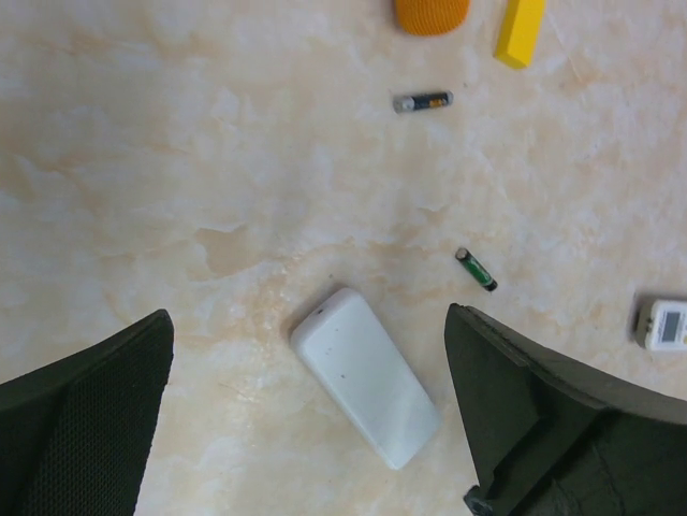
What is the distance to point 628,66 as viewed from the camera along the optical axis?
16.20 inches

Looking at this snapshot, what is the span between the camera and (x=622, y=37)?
0.402 m

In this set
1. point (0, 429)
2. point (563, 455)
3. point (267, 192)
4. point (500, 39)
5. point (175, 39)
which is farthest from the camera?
point (500, 39)

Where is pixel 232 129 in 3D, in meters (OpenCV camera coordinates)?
(-0.062, -0.071, 0.254)

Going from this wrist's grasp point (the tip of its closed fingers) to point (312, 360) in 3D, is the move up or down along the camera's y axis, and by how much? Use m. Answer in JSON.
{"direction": "down", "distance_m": 0.042}

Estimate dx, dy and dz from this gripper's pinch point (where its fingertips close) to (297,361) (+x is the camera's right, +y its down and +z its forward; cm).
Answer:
(-2.0, 4.7, 14.5)

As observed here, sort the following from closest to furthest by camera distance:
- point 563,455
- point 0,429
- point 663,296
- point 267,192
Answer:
point 0,429 < point 563,455 < point 267,192 < point 663,296

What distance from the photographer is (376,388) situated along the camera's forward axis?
0.305 m

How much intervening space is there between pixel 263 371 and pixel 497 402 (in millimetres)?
196

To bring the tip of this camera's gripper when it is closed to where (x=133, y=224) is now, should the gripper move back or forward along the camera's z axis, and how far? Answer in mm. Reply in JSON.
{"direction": "forward", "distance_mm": 87}

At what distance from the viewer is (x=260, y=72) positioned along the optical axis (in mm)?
257

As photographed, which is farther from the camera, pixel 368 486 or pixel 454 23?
pixel 368 486

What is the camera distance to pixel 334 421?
1.032 feet

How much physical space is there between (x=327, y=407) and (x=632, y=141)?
359 millimetres

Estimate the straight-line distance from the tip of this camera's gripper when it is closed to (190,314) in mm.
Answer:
133

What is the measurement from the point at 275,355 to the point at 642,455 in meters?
0.239

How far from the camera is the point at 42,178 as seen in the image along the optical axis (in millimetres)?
213

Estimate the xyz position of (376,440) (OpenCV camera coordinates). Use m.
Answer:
(0.022, 0.123, 0.316)

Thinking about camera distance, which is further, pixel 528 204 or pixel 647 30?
pixel 647 30

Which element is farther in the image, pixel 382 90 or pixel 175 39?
pixel 382 90

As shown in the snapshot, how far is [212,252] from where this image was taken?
0.845ft

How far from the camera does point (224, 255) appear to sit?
0.262m

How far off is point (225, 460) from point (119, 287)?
125 mm

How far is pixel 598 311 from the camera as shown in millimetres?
439

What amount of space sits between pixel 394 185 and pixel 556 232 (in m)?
0.169

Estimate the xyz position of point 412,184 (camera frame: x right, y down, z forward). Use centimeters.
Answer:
(4.6, -5.0, 31.8)

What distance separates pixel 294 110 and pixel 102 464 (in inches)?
8.65
